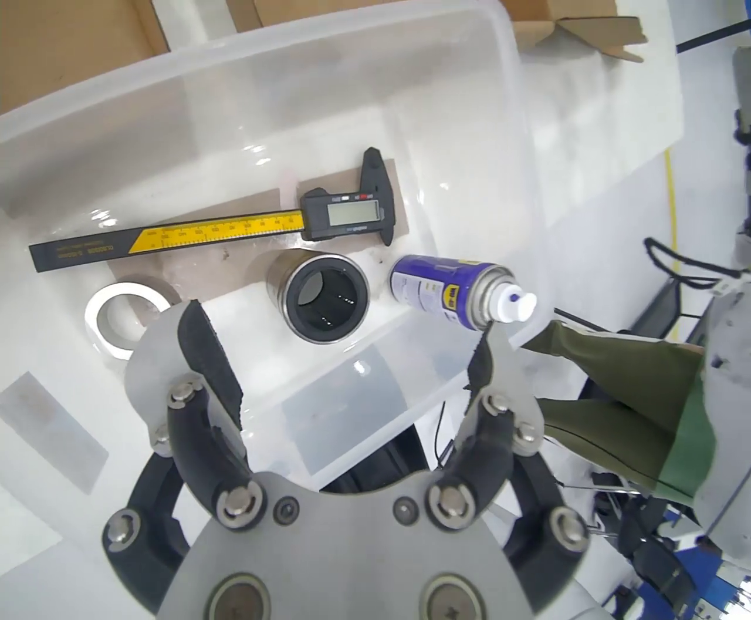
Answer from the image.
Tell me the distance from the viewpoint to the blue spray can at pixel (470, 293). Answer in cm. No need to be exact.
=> 17
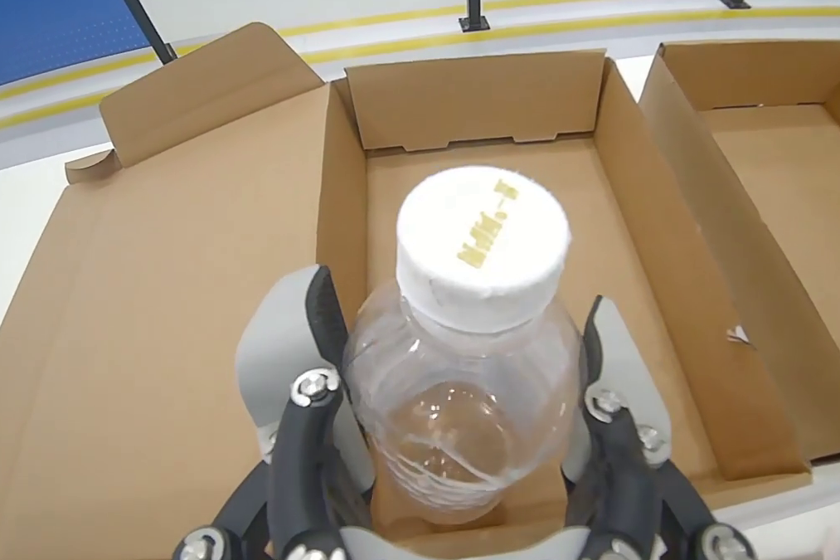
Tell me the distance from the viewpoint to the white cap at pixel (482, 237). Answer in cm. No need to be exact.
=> 8
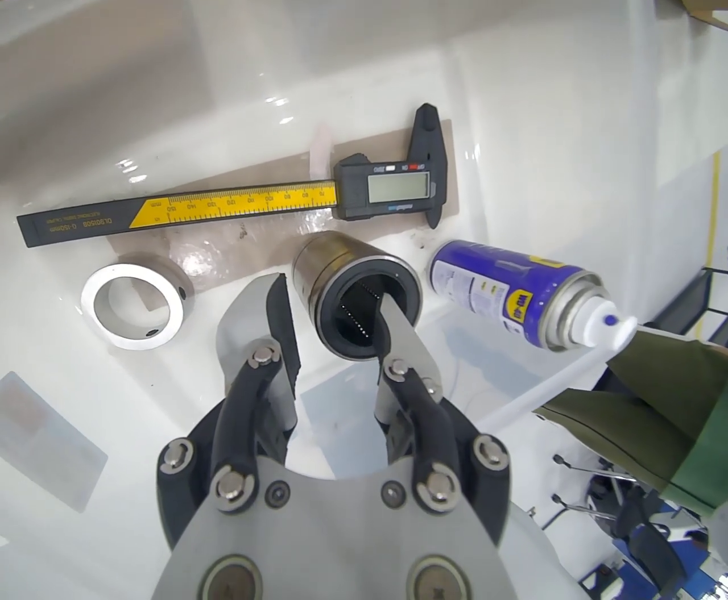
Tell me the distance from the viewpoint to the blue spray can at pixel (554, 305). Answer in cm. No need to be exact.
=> 12
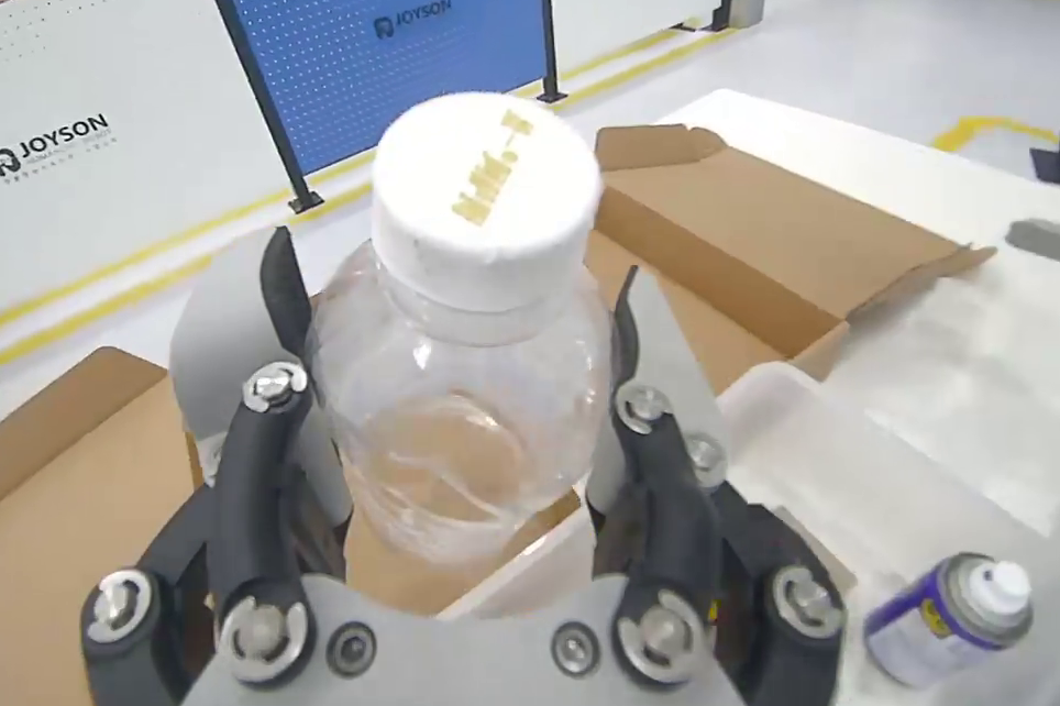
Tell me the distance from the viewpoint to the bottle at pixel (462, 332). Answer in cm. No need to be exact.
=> 9
